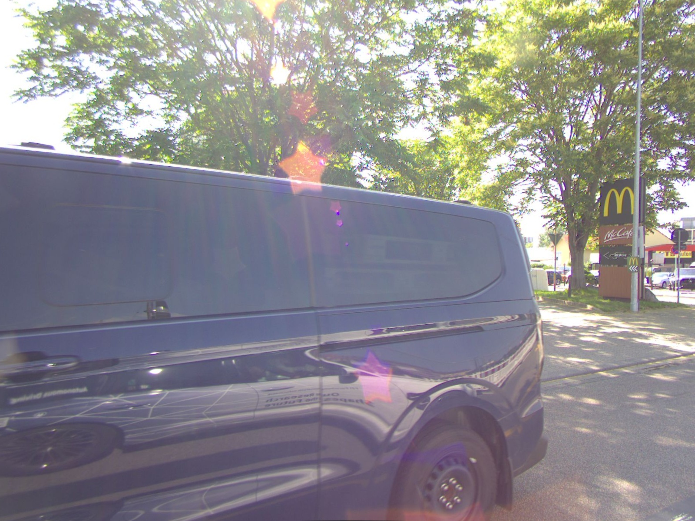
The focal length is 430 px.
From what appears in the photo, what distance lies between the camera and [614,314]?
40.5ft

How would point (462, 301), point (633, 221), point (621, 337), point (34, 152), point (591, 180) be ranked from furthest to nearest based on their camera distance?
point (591, 180)
point (633, 221)
point (621, 337)
point (462, 301)
point (34, 152)

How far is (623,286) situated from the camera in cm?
1534

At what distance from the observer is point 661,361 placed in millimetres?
7382

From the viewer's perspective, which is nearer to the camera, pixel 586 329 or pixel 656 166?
pixel 586 329

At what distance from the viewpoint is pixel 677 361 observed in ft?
24.0

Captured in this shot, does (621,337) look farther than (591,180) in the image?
No

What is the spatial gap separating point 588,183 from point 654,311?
21.9 ft

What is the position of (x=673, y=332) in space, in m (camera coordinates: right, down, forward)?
(7.57, 1.61, 9.78)

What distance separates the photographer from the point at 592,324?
1043 centimetres

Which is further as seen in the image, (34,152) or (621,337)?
(621,337)

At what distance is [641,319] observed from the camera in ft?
37.6

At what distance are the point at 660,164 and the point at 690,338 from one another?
9587mm

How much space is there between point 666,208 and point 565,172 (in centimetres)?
386

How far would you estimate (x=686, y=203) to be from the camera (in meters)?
15.8

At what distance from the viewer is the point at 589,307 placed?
540 inches

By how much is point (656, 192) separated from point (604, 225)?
292cm

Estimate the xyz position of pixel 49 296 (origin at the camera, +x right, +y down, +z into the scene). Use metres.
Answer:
(-1.17, 0.14, 1.71)

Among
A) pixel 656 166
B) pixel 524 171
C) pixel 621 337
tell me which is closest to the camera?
pixel 621 337

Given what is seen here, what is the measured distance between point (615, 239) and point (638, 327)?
6533 millimetres

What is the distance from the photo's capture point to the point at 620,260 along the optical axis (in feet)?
50.7

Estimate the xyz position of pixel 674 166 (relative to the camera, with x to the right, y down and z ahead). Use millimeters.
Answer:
(14155, -3916, 18244)

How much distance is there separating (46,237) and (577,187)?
71.8 feet
